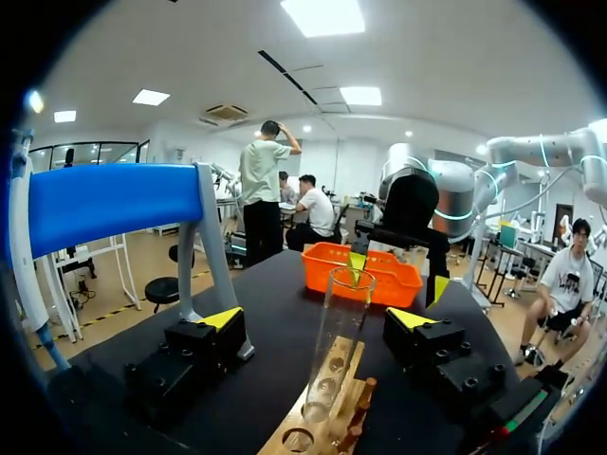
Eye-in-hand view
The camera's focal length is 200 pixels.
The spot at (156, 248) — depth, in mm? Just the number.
2606
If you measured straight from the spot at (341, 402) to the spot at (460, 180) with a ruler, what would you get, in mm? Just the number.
395
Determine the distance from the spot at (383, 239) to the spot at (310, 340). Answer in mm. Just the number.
206
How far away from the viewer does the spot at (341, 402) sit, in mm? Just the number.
124
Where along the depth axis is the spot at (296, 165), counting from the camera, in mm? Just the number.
5612
